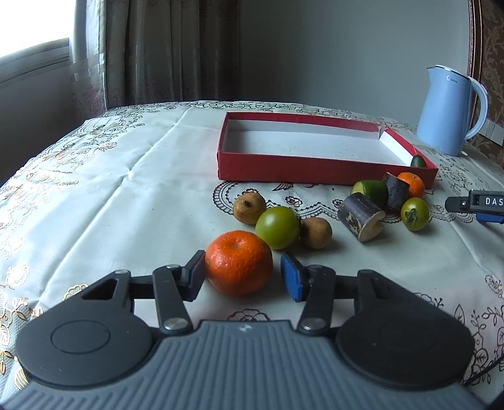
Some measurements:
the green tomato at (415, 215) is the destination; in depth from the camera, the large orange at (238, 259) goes farther
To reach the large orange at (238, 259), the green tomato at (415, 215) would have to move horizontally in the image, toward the left.
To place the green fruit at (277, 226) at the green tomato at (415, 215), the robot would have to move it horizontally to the right in the image.
